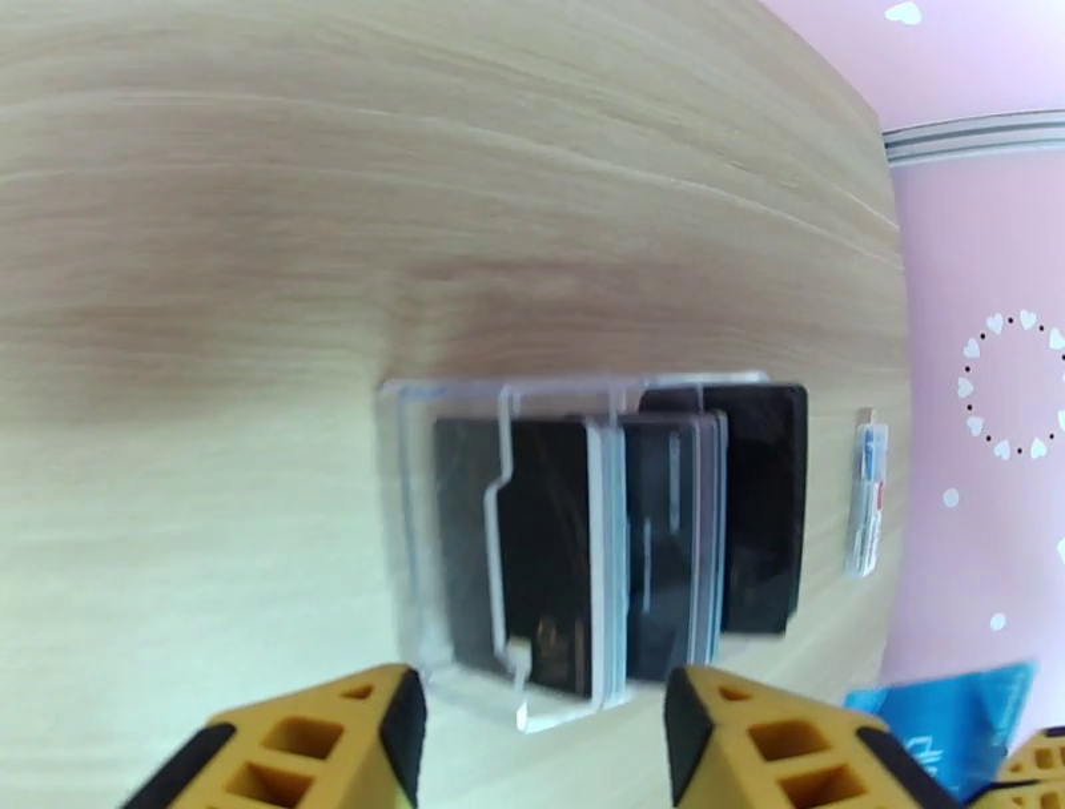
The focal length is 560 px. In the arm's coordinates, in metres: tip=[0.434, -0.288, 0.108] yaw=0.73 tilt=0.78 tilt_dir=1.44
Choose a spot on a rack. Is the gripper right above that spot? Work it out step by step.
Rack: pixel (406, 532)
Going straight down, the gripper lands at: (359, 565)
Error right in the image ≈ 0.016 m
Error up in the image ≈ 0.011 m
Image right, in the arm's axes = (cos(yaw), sin(yaw)) = (cos(0.73), sin(0.73)) = (0.745, 0.667)
Image up, in the arm's axes = (-sin(yaw), cos(yaw)) = (-0.667, 0.745)
Move = error right · image right + error up · image up = 0.016 · (0.745, 0.667) + 0.011 · (-0.667, 0.745) = (0.005, 0.019) m
Target = tip + move = (0.434, -0.288) + (0.005, 0.019) = (0.439, -0.269) m
Distance to move = √(0.005² + 0.019²) = 0.01965 m
Lined up (within 0.02 m)? 0.01965 < 0.02, so yes
